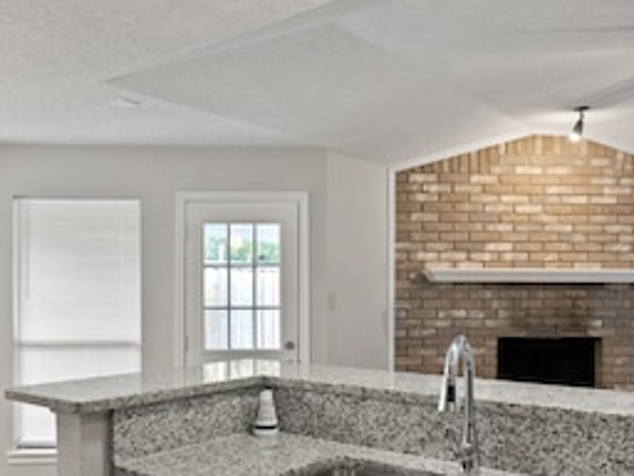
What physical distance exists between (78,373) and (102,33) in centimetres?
271

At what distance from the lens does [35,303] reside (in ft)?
15.6

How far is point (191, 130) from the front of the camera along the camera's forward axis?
459cm

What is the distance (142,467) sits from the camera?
71.7 inches

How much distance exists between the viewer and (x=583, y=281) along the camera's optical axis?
5860 mm

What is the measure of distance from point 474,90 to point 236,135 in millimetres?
1518

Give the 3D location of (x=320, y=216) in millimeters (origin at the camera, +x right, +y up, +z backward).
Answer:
(3, 132, -5149)

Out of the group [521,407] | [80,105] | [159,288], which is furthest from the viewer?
[159,288]

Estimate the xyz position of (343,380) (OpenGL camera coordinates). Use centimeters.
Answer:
(7, -45, -221)

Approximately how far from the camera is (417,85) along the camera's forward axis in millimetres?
4245

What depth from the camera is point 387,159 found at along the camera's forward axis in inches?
223

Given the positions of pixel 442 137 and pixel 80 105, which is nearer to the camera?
pixel 80 105

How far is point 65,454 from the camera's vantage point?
1.84 meters

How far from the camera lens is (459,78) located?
4.19 metres

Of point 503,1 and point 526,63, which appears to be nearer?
point 503,1

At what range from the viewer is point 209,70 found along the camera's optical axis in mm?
3532

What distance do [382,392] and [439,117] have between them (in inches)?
129

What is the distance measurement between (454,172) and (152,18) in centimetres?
364

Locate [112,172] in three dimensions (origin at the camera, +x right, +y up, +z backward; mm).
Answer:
(-1456, 450, -4928)

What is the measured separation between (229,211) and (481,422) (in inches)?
135

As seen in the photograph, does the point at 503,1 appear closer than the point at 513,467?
No

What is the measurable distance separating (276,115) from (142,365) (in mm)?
1967

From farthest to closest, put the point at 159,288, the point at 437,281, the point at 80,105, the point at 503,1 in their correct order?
the point at 437,281 → the point at 159,288 → the point at 80,105 → the point at 503,1
